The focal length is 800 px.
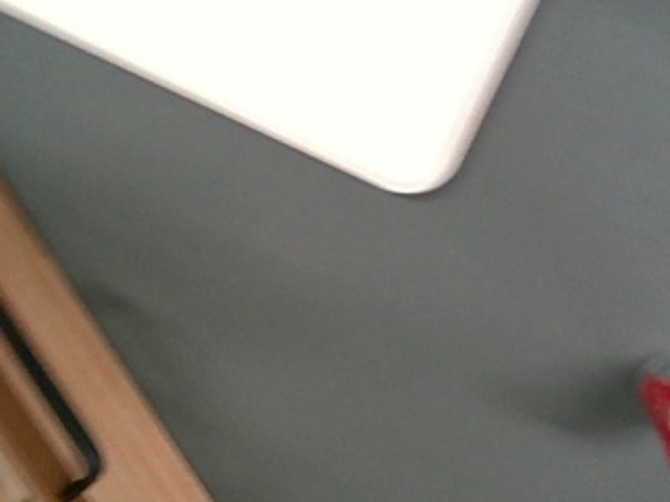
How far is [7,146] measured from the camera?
591 mm

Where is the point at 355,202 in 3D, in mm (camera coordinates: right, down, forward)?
(15, -33, 552)

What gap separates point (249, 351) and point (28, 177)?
20.0 cm

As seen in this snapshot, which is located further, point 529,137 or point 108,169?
point 108,169

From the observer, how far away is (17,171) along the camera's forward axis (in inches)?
23.37

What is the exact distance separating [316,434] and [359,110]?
0.237 metres

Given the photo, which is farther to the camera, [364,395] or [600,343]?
[364,395]

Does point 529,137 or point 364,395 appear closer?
point 529,137

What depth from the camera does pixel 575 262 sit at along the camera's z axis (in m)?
0.532

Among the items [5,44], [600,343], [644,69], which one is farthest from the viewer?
[5,44]

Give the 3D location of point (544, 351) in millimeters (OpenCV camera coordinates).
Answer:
(147, 71, 548)

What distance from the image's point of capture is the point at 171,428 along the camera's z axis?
0.614 metres

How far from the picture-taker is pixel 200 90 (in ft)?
1.819

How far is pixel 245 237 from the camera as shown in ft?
1.877

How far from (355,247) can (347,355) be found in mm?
79

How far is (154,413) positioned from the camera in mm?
613

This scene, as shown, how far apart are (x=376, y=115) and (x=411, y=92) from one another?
28mm

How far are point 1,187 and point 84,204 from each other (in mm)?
63

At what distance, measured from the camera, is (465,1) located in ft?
1.681

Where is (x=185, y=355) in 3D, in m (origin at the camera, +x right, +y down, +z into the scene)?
(-0.107, 0.077, 0.599)

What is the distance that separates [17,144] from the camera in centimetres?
58.9

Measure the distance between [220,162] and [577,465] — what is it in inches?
13.05

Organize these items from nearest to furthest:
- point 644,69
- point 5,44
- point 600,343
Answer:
point 644,69
point 600,343
point 5,44
